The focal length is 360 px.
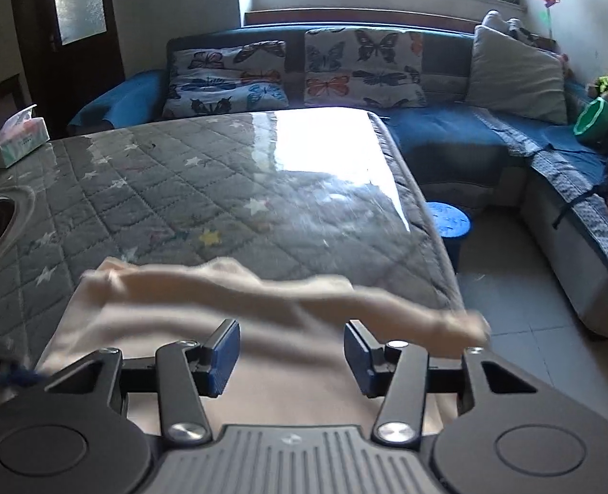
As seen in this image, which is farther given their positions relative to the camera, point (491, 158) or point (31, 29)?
point (31, 29)

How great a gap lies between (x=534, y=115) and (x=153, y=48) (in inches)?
85.96

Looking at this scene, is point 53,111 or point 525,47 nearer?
point 525,47

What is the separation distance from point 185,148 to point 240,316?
1.102 ft

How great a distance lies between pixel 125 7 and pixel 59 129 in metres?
1.12

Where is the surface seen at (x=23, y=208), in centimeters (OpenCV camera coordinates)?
(-38.2, -5.1, 37.7)

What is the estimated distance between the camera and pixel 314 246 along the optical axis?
11.45 inches

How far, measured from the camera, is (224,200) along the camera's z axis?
1.158 feet

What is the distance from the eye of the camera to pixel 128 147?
0.49m

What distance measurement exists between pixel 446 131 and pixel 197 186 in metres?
1.26

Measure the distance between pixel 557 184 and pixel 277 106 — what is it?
4.058 ft

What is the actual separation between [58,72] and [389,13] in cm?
236.1

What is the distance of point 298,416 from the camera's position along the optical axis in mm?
158

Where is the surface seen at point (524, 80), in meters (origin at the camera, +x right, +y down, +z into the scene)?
(1.192, -0.883, 1.494)

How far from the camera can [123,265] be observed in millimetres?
259

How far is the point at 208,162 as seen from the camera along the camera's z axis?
0.43 m

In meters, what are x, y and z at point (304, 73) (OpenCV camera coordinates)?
(0.008, -0.876, 1.664)

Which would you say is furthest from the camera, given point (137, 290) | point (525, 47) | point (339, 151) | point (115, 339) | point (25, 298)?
point (525, 47)

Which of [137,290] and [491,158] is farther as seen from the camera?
[491,158]

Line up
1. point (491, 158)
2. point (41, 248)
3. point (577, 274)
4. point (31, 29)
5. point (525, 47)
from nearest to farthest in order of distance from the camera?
point (41, 248), point (577, 274), point (491, 158), point (525, 47), point (31, 29)

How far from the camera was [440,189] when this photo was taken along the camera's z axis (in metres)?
1.37

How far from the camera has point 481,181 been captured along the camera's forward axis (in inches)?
52.91

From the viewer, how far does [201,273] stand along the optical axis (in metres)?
0.23
